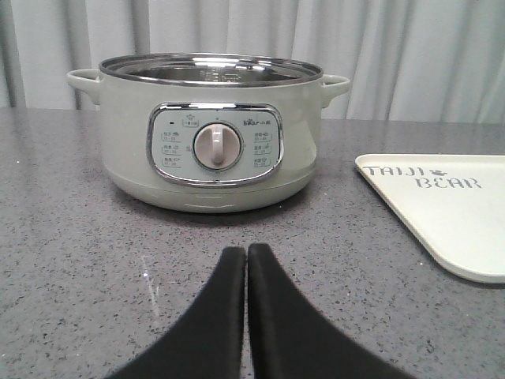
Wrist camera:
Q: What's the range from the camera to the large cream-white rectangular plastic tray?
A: I'd say 44.4cm.
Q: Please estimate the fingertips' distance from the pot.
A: roughly 21.8cm
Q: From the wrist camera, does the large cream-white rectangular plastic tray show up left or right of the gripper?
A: Looks like right.
